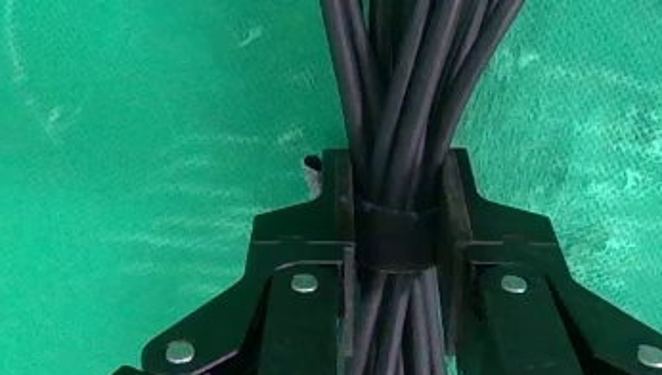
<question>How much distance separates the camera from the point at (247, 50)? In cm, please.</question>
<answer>17.1 cm</answer>
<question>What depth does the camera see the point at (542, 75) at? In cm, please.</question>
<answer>16.6 cm</answer>
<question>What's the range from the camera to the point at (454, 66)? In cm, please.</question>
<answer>15.0 cm</answer>
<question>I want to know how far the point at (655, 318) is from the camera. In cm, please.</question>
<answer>17.8 cm</answer>
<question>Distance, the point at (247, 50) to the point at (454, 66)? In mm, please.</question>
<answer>45 mm</answer>
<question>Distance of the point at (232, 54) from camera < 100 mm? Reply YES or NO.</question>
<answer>NO</answer>
